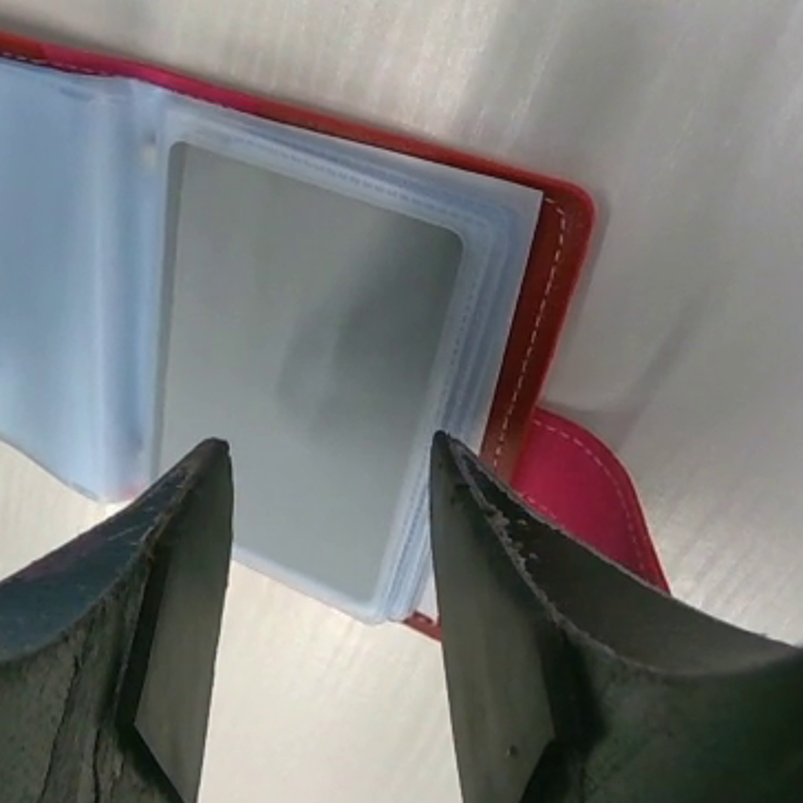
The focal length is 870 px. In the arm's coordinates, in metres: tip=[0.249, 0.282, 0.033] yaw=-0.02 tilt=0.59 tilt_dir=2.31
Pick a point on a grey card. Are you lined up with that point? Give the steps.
Grey card: at (312, 356)
Where the gripper would land: (362, 418)
Gap right in the image ≈ -0.010 m
Gap up in the image ≈ 0.011 m
Image right, in the arm's axes = (cos(yaw), sin(yaw)) = (cos(-0.02), sin(-0.02)) = (1.000, -0.020)
Image up, in the arm's axes = (-sin(yaw), cos(yaw)) = (0.020, 1.000)
Move = gap right × image right + gap up × image up = -0.010 × (1.000, -0.020) + 0.011 × (0.020, 1.000) = (-0.010, 0.011) m
Target = tip + move = (0.249, 0.282) + (-0.010, 0.011) = (0.239, 0.293) m
Length of the move = √((-0.010)² + 0.011²) = 0.015 m
Lined up (within 0.02 m)? 0.015 < 0.02, so yes
